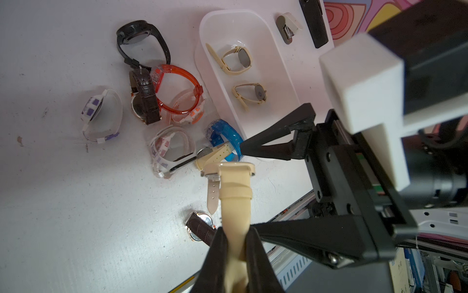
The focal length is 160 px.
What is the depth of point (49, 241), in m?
0.181
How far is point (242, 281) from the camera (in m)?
0.078
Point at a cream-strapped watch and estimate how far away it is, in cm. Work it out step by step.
Position in the image: (244, 56)
Edge pixels: (227, 74), (229, 50)
Size in the image = √((229 − 227)² + (74 − 50)²) = 24 px
True size ≈ 5.0 cm
Depth = focal length × true size ÷ size in the image = 160 × 5.0 ÷ 24 = 33.3 cm
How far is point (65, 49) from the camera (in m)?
0.207
